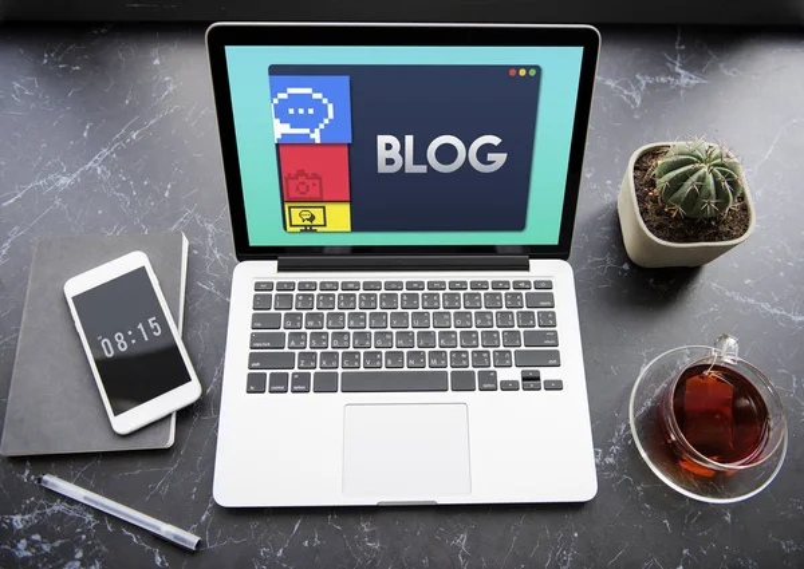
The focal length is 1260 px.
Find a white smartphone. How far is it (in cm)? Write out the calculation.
Pixel: (131, 343)
Endpoints: (103, 264), (157, 419)
Size in the image = √((157 − 103)² + (419 − 264)²) = 164 px
Actual size ≈ 14.0 cm
Depth = focal length × actual size / size in the image = 1260 × 14.0 / 164 = 107.6 cm
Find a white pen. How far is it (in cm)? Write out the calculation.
Pixel: (121, 512)
Endpoints: (39, 478), (197, 544)
Size in the image = √((197 − 39)² + (544 − 478)²) = 171 px
Actual size ≈ 14.1 cm
Depth = focal length × actual size / size in the image = 1260 × 14.1 / 171 = 103.9 cm
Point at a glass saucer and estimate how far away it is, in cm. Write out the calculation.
Pixel: (667, 455)
Endpoints: (639, 374), (739, 501)
Size in the image = √((739 − 639)² + (501 − 374)²) = 162 px
Actual size ≈ 13.5 cm
Depth = focal length × actual size / size in the image = 1260 × 13.5 / 162 = 105.0 cm
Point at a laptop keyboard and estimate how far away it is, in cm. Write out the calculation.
Pixel: (402, 336)
Endpoints: (252, 339), (555, 334)
Size in the image = √((555 − 252)² + (339 − 334)²) = 303 px
Actual size ≈ 25.8 cm
Depth = focal length × actual size / size in the image = 1260 × 25.8 / 303 = 107.3 cm
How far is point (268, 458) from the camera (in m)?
1.04
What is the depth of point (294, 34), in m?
1.00
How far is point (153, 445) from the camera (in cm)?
105.7
